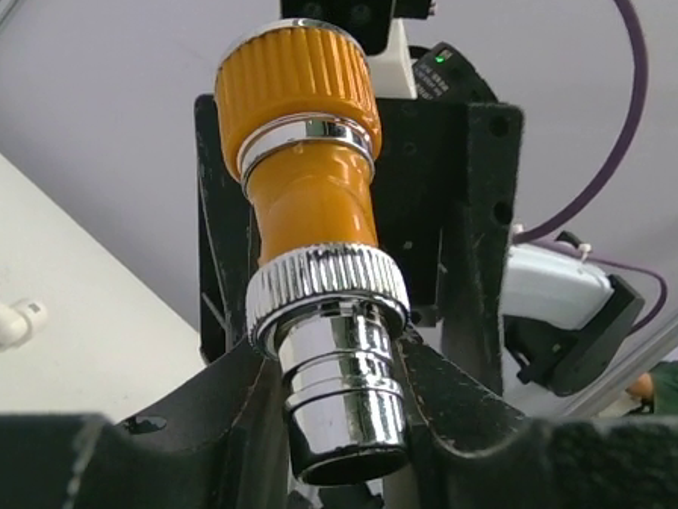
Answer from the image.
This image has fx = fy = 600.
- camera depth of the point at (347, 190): 11.8cm
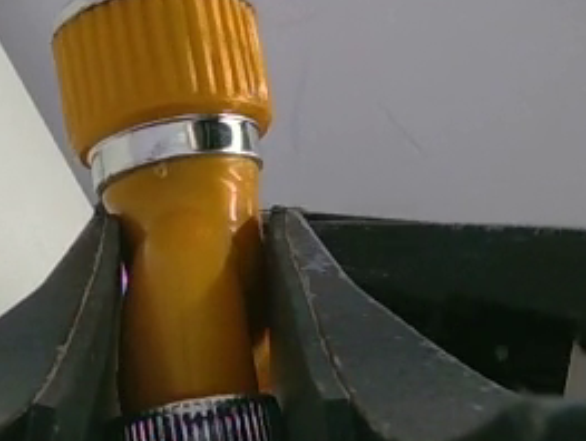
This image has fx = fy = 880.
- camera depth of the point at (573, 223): 86.4cm
